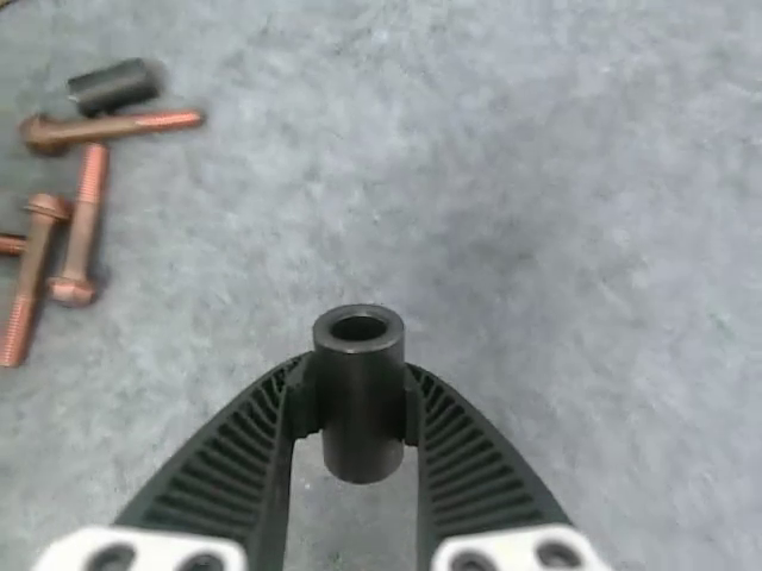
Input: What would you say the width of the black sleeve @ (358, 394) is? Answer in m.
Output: approximately 0.020 m
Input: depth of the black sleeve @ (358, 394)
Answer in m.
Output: approximately 0.118 m
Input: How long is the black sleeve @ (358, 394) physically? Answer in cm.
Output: approximately 4.3 cm
